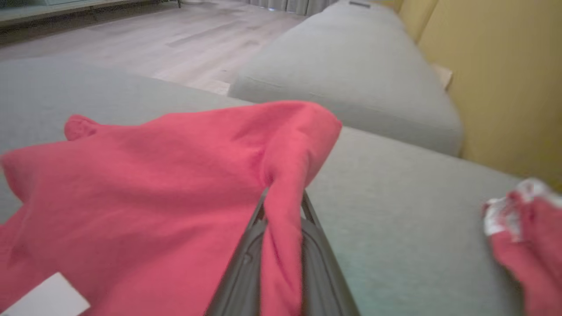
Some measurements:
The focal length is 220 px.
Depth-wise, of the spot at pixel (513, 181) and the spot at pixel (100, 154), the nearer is the spot at pixel (100, 154).
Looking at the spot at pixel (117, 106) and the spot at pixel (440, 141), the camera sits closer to the spot at pixel (117, 106).
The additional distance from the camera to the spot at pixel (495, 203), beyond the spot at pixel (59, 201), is 0.089 meters.
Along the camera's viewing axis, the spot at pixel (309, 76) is 0.489 meters out.
